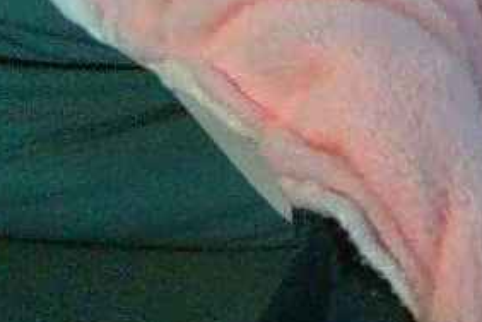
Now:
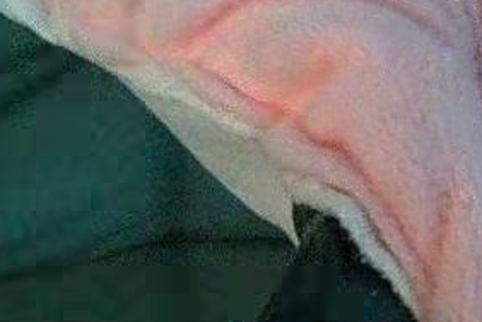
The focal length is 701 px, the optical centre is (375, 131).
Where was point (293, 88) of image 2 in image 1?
moved
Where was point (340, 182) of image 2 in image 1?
moved
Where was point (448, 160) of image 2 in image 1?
moved
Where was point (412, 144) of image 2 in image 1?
moved
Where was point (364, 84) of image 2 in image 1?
moved
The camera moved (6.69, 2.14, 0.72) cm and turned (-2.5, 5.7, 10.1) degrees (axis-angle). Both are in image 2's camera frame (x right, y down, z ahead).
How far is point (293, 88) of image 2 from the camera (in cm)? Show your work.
Same point in image 1: it moved, so can't triangulate
Depth by eye ≈ 7.7 cm
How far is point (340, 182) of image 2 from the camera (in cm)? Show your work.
Same point in image 1: it moved, so can't triangulate
Depth by eye ≈ 6.8 cm
